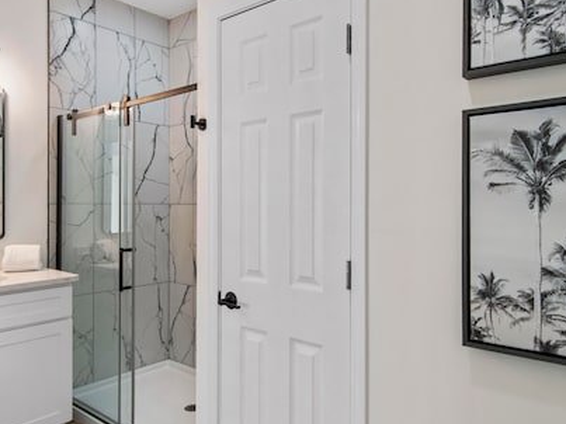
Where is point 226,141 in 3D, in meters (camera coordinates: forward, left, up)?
(1.92, 0.23, 0.30)

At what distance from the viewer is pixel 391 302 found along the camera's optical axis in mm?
1445

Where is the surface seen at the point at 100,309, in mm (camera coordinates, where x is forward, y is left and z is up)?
(3009, 1177, -624)

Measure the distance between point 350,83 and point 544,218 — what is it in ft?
2.34

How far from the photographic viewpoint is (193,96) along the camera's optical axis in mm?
3391

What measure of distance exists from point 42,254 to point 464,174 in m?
2.80

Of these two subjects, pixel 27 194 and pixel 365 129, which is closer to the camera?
pixel 365 129

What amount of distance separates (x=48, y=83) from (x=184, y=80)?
99 centimetres

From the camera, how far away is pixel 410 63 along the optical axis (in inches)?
54.1

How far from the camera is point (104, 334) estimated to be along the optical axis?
302cm

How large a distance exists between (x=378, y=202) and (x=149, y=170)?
2318 mm

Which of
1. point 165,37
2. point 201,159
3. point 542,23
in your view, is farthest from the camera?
point 165,37

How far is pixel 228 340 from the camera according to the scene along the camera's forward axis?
194cm

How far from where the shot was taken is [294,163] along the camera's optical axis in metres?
1.68

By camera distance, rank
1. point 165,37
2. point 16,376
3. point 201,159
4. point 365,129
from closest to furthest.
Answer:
point 365,129, point 201,159, point 16,376, point 165,37

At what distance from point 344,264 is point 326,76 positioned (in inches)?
25.4

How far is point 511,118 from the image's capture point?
117 centimetres

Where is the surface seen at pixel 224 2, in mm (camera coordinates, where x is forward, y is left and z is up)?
(1906, 248, 886)

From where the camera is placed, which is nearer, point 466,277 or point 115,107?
point 466,277

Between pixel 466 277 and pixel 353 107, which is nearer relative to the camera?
pixel 466 277

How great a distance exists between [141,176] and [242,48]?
1653 millimetres

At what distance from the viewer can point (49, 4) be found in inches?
119

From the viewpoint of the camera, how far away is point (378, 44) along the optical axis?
1440 mm
